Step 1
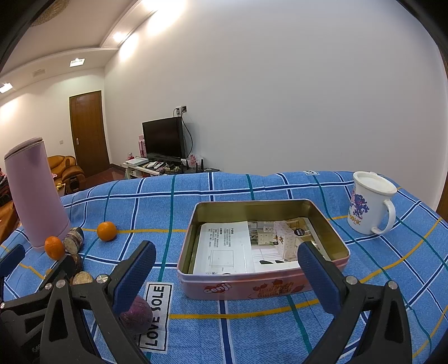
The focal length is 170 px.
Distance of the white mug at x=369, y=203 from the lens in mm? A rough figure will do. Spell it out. two hundred twenty-one millimetres
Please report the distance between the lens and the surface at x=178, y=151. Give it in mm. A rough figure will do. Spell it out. one thousand seven hundred forty-five millimetres
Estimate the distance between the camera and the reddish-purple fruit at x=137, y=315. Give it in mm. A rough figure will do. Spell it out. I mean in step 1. one hundred twelve millimetres
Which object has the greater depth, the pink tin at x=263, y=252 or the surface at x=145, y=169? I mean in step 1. the surface at x=145, y=169
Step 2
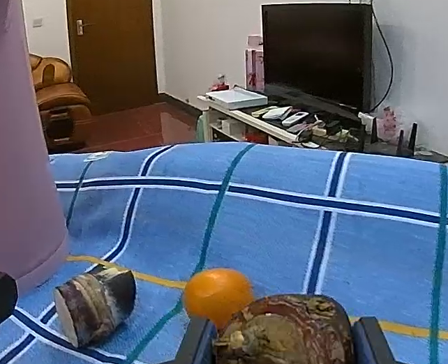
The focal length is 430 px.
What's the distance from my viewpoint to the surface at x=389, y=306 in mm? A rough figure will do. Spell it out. two hundred thirty-five millimetres
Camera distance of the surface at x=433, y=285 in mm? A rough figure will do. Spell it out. two hundred thirty-eight millimetres
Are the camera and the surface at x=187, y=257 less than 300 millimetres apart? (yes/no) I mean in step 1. yes
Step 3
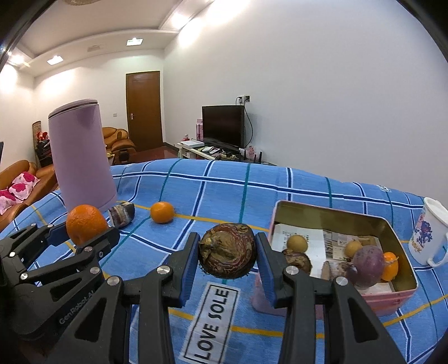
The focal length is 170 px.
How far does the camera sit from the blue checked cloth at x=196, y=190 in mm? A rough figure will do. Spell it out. three hundred fourteen millimetres
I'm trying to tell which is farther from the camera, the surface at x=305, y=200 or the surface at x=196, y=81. the surface at x=196, y=81
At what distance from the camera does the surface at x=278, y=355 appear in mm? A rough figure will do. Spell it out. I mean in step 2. ninety-eight millimetres
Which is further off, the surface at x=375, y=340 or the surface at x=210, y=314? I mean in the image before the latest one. the surface at x=210, y=314
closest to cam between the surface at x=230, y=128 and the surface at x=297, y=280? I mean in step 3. the surface at x=297, y=280
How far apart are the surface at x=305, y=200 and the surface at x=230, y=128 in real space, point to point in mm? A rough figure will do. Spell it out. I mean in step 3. one thousand six hundred fifty millimetres
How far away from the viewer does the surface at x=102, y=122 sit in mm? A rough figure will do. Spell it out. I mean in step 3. three thousand seventy-three millimetres
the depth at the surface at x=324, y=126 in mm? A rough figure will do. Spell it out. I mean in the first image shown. one thousand millimetres
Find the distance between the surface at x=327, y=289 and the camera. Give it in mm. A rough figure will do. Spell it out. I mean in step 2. two hundred fifty-two millimetres
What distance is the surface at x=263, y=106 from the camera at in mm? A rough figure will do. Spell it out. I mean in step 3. one thousand five hundred five millimetres
